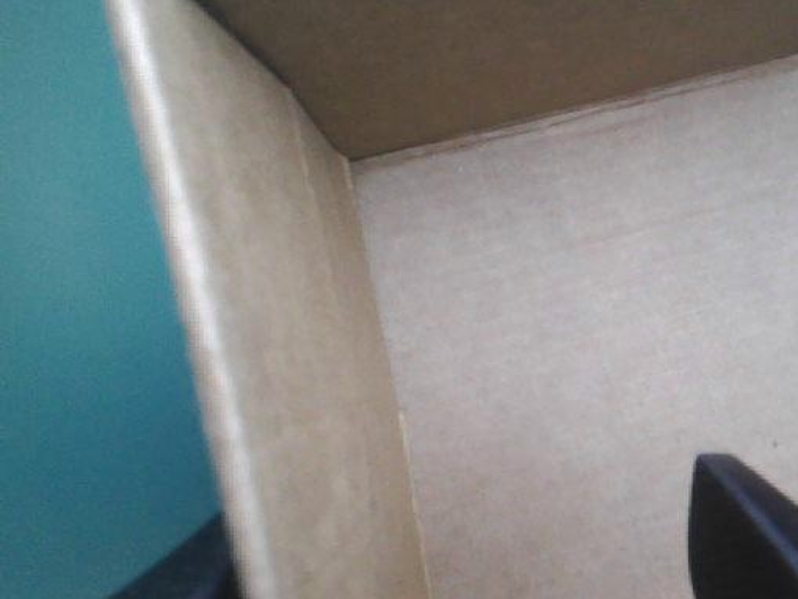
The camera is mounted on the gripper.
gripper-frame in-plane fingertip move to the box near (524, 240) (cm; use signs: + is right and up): 1, 2
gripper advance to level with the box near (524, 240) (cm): 8
